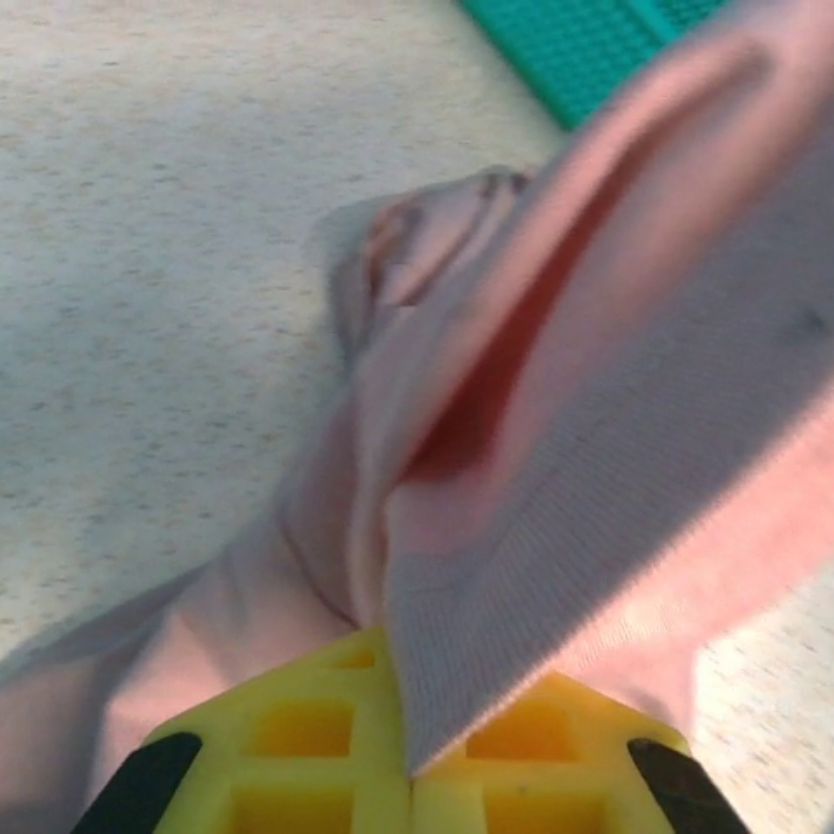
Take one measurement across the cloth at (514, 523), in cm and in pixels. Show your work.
Real span ~ 24.0 cm
Edges: (344, 348), (691, 704)
Apparent span = sqrt((691 - 344)**2 + (704 - 348)**2) = 497 px
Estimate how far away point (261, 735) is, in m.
0.067
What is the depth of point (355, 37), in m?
0.446
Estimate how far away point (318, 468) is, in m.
0.279
